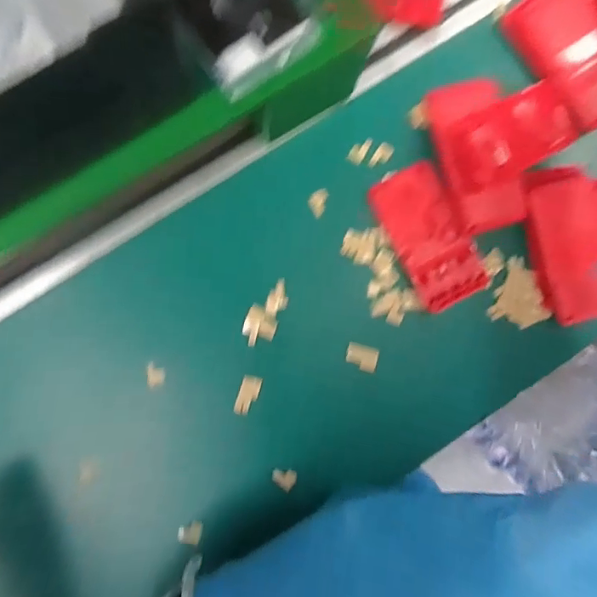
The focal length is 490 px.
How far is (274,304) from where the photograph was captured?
16.62 inches

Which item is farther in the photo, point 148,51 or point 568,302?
point 568,302

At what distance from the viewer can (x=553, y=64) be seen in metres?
0.434

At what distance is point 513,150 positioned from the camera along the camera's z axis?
41.3 cm

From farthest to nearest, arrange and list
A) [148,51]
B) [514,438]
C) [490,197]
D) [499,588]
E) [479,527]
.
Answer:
[514,438] > [490,197] > [148,51] > [479,527] > [499,588]

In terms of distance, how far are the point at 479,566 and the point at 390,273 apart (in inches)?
9.60

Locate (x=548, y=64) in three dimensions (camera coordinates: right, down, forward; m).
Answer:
(0.222, -0.208, 0.436)

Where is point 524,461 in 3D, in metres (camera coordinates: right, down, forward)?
(0.273, 0.197, 0.594)

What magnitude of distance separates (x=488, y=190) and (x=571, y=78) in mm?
130

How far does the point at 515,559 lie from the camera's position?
0.237m

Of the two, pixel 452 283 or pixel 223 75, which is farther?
pixel 452 283

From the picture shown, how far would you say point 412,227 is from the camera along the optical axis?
0.430 m

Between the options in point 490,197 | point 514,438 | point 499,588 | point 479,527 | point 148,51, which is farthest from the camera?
point 514,438

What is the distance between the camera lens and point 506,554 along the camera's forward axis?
0.788 ft

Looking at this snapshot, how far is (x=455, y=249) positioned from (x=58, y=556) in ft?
1.449

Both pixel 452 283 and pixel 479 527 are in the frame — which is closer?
pixel 479 527

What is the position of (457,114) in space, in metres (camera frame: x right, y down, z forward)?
(0.133, -0.155, 0.414)

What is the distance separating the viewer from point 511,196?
1.379ft

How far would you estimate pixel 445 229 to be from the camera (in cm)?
42.7

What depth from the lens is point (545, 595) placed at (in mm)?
221

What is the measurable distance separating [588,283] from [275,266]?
287 mm

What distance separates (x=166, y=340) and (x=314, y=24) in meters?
0.323

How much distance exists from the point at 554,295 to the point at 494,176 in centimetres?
11.6
